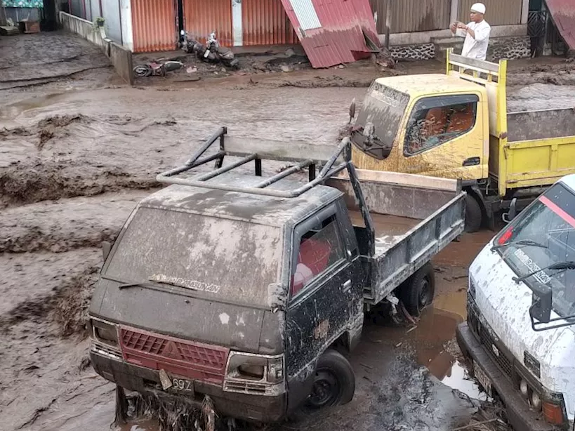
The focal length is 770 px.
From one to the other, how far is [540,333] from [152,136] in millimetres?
11496

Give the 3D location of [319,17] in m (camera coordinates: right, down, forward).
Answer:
(0.99, -6.05, 23.69)

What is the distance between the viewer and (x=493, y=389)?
5618 mm

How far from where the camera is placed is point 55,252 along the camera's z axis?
9730mm

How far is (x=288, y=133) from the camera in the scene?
16.1 m

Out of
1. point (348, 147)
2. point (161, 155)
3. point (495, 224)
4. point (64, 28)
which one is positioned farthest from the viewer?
point (64, 28)

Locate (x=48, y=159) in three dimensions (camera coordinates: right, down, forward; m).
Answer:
(-4.07, -0.95, 13.27)

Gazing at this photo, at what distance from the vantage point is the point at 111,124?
52.8 feet

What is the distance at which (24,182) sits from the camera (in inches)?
465

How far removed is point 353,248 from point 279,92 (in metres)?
15.0

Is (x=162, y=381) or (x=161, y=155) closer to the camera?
(x=162, y=381)

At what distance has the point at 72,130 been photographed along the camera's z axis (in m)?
15.3

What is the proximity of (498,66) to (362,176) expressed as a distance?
2.59 meters

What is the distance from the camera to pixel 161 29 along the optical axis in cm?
2375

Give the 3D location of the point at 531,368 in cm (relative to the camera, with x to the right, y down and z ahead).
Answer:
(162, 101, 509)

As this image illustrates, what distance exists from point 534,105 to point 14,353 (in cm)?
1529

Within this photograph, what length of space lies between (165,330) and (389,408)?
2.13 meters

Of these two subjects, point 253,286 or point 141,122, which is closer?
point 253,286

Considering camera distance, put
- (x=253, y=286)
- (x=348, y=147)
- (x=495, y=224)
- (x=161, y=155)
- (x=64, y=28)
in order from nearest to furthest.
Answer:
(x=253, y=286) → (x=348, y=147) → (x=495, y=224) → (x=161, y=155) → (x=64, y=28)

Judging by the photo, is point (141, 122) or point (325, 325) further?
point (141, 122)

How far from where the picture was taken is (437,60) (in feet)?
83.1

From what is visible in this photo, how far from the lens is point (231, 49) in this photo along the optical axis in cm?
2413

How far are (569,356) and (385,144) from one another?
514 cm
